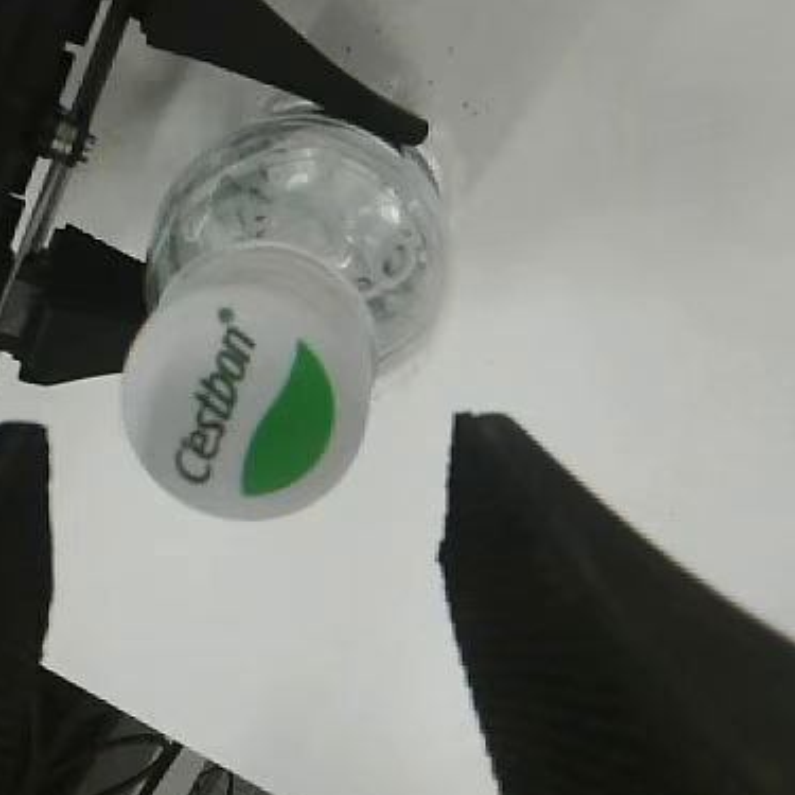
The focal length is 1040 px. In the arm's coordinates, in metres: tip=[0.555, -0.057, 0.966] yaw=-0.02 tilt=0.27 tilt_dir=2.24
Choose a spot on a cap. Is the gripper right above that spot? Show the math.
Cap: pixel (251, 410)
Where the gripper would land: (262, 467)
Gap right in the image ≈ -0.001 m
Gap up in the image ≈ 0.008 m
Image right, in the arm's axes = (cos(yaw), sin(yaw)) = (cos(-0.02), sin(-0.02)) = (1.000, -0.020)
Image up, in the arm's axes = (-sin(yaw), cos(yaw)) = (0.020, 1.000)
Move = gap right * image right + gap up * image up = -0.001 * (1.000, -0.020) + 0.008 * (0.020, 1.000) = (-0.001, 0.008) m
New position = tip + move = (0.555, -0.057) + (-0.001, 0.008) = (0.554, -0.049) m
Length of the move = sqrt((-0.001)^2 + 0.008^2) = 0.008 m
Lined up (within 0.02 m)? 0.008 < 0.02, so yes
